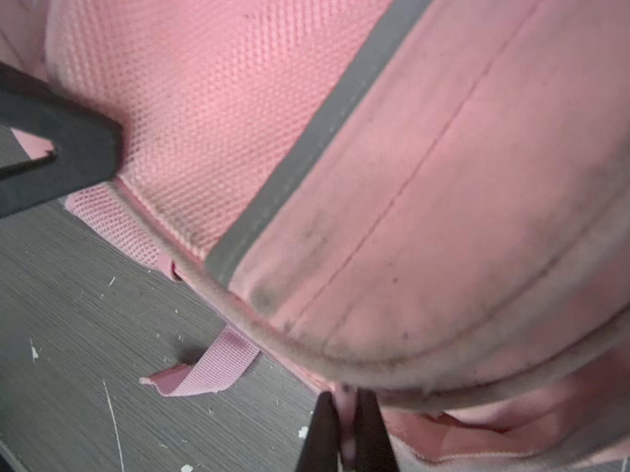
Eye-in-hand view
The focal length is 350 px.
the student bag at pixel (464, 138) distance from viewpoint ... 0.07 m.
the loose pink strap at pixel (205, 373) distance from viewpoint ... 0.20 m.
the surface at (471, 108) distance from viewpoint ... 0.07 m.
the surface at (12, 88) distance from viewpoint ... 0.09 m.
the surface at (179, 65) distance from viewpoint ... 0.09 m.
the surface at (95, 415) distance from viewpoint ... 0.32 m.
